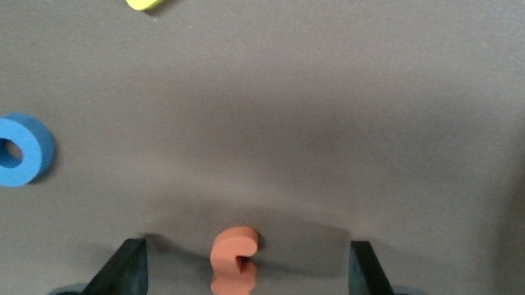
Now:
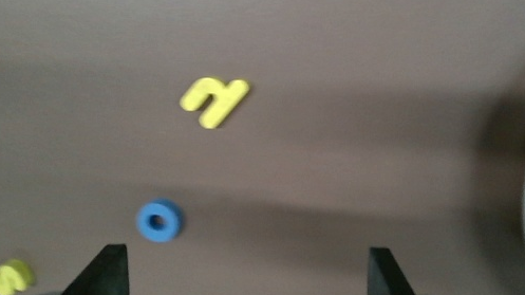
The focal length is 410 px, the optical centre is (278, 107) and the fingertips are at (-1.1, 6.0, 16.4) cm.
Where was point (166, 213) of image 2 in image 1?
[26, 141]
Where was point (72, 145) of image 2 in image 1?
out of view
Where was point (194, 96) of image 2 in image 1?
out of view
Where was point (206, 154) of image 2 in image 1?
[119, 55]
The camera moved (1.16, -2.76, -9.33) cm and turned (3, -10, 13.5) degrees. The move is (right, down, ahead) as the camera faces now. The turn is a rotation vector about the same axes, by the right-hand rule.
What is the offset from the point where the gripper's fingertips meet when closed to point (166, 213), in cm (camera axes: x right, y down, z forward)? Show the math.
Match in image 1: (26, 141)
Lens distortion: small
With the camera's turn undone = (26, 141) rotated by (-3, 10, -13.5) degrees = (129, 205)
Shift in x = 129 - 166 = -37 px
Pixels from centre = 129 - 278 = -149 px
Depth = (focal length × move right - pixels from centre × move ahead) / shift = (410 × 1.16 - (-149) × (-9.33)) / (-37) = (475.6 - 1390.17) / (-37) = -914.57 / (-37) = 24.7 cm
Right of the camera = (x - centre x) × depth / focal length = (166 - 278) × 24.7 / 410 = -6.7 cm
Down from the camera = (y - centre y) × depth / focal length = (213 - 107) × 24.7 / 410 = 6.4 cm
Offset = (right, down, depth) - fingertips = (-6.7, 6.4, 24.7) - (-1.1, 6.0, 16.4) = (-5.6, 0.4, 8.3) cm
Would closing now pinch that exact spot? no
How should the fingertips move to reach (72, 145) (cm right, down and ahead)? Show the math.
Match in image 1: out of view, so can't triangulate
Depth by eye ≈ 24.9 cm
Right of the camera = (x - centre x) × depth / focal length = (72 - 278) × 24.9 / 410 = -12.5 cm
Down from the camera = (y - centre y) × depth / focal length = (145 - 107) × 24.9 / 410 = 2.3 cm
Offset = (right, down, depth) - fingertips = (-12.5, 2.3, 24.9) - (-1.1, 6.0, 16.4) = (-11.4, -3.7, 8.5) cm
Would closing now pinch that exact spot? no
